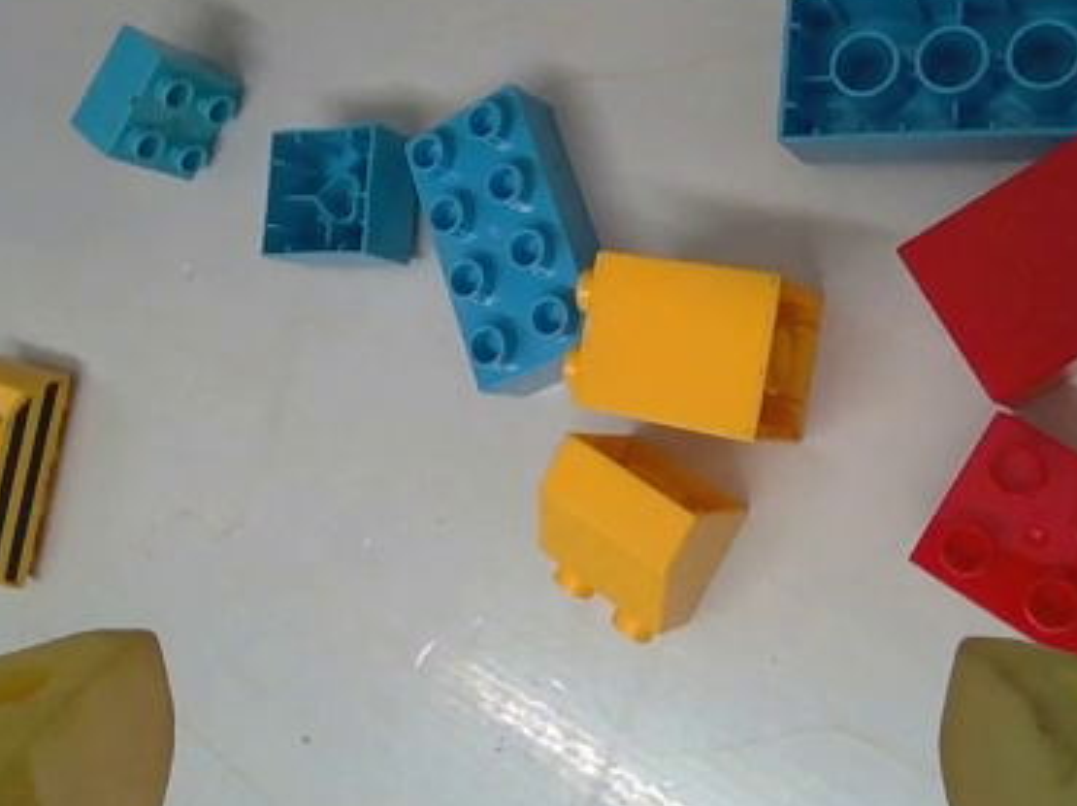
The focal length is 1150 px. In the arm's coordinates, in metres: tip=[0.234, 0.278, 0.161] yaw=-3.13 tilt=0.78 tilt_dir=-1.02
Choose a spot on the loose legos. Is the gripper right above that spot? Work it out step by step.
Loose legos: at (781, 312)
Going straight down, the gripper lands at: (897, 576)
Error right in the image ≈ -0.018 m
Error up in the image ≈ 0.051 m
Image right, in the arm's axes = (cos(yaw), sin(yaw)) = (cos(-3.13), sin(-3.13)) = (-1.000, -0.012)
Image up, in the arm's axes = (-sin(yaw), cos(yaw)) = (0.012, -1.000)
Move = error right × image right + error up × image up = -0.018 × (-1.000, -0.012) + 0.051 × (0.012, -1.000) = (0.019, -0.051) m
Goal = tip + move = (0.234, 0.278) + (0.019, -0.051) = (0.253, 0.227) m
Length of the move = √(0.019² + (-0.051)²) = 0.054 m
Lined up (within 0.02 m)? 0.054 ≥ 0.02, so no
